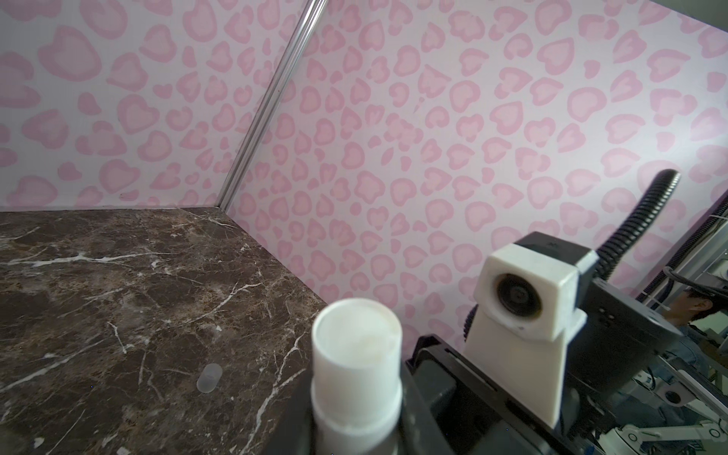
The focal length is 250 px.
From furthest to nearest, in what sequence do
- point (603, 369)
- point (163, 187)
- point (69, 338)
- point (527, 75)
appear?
point (163, 187), point (527, 75), point (69, 338), point (603, 369)

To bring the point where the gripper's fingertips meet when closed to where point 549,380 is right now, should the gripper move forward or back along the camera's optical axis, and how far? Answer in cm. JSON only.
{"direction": "forward", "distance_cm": 2.5}

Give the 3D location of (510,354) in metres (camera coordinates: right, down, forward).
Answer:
(0.081, 0.062, 0.131)

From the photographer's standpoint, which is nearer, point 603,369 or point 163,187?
point 603,369

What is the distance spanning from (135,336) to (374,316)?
1.448ft

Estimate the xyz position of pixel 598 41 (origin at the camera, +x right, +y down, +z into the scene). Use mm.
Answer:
(535, -377, 556)

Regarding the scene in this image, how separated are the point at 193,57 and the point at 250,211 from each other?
1.344ft

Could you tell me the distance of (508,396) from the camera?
13.2 centimetres

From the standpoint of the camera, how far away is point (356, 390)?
5.9cm

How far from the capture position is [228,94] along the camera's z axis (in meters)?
0.647

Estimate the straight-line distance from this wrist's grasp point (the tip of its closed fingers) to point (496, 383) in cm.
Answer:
9.5

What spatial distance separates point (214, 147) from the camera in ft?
2.295

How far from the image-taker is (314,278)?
30.81 inches

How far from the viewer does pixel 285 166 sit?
0.783 meters

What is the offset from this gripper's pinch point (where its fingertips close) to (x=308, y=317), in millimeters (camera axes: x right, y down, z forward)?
(-109, 151, 513)

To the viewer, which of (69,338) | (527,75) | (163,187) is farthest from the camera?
(163,187)

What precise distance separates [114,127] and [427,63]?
70.0 cm

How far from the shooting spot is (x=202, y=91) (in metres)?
0.590

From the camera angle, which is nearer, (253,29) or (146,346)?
(146,346)

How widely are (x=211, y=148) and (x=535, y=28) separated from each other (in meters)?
0.844

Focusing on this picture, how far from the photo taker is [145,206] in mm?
604

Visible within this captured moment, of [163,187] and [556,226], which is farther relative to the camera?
[163,187]

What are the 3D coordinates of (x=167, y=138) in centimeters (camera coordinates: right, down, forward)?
(-42.6, -18.7, 58.0)

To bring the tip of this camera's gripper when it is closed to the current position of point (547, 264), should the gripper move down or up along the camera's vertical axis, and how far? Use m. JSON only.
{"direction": "up", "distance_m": 0.036}

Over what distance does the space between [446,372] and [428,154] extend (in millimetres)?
602

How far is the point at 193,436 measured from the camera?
1.002 ft

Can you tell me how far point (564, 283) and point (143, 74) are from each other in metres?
0.676
